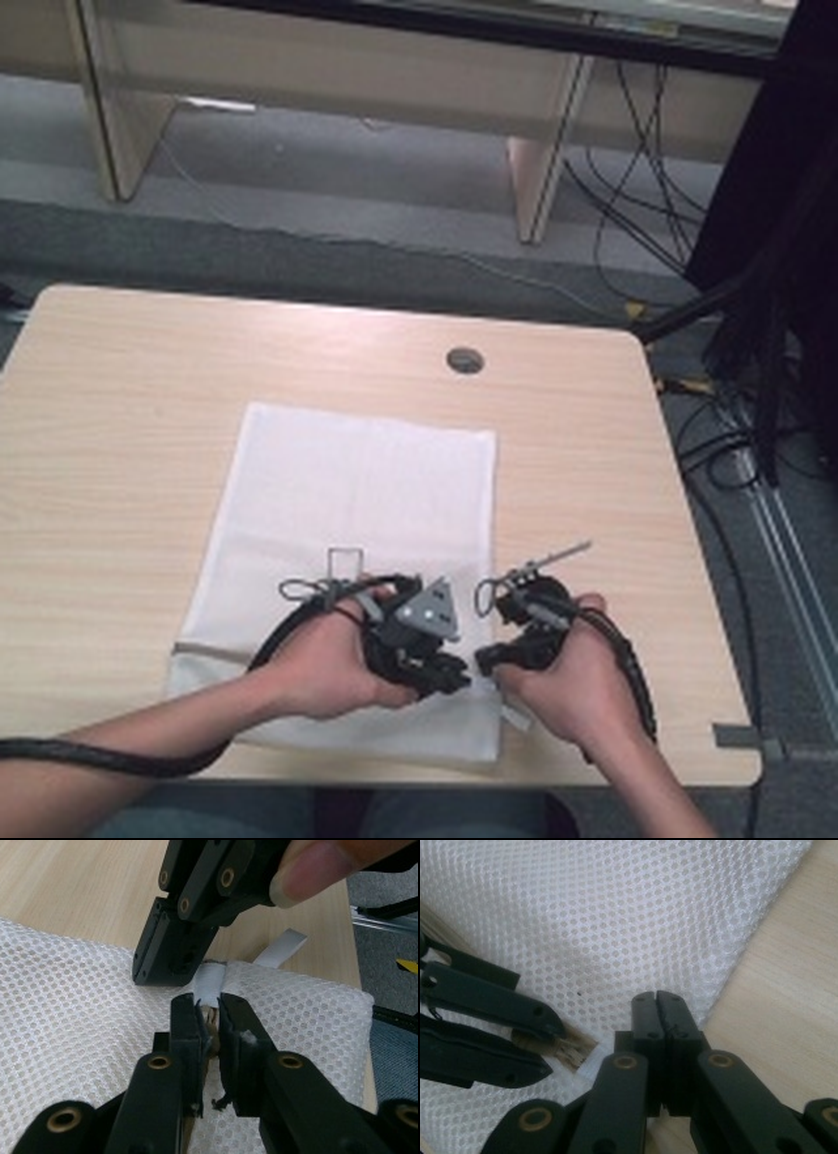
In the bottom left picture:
Input: open gripper how much for the white ribbon-like strip at 281,949?
Output: The white ribbon-like strip at 281,949 has a width of 1.2 cm.
Input: What's the range from the camera to the white ribbon-like strip at 281,949?
Output: The white ribbon-like strip at 281,949 is at a depth of 14.1 cm.
